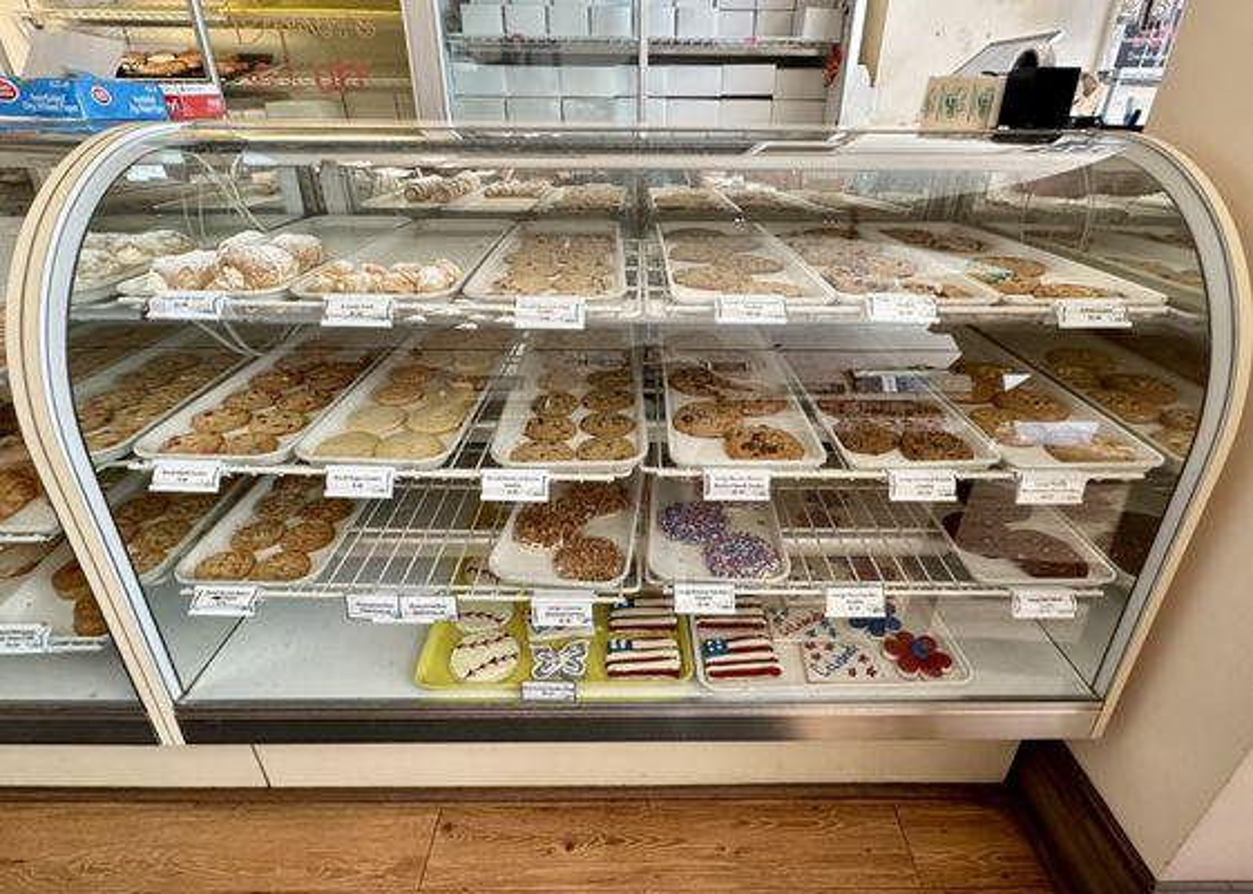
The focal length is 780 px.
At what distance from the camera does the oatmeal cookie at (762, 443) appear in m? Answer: 1.03 meters.
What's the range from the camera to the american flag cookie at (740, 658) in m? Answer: 1.13 meters.
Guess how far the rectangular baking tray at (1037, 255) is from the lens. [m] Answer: 1.08 meters.
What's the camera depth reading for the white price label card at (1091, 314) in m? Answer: 0.87 meters.
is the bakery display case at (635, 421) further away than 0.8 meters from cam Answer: Yep.
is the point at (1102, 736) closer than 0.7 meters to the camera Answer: Nope.
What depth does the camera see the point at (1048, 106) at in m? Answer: 1.03 meters.
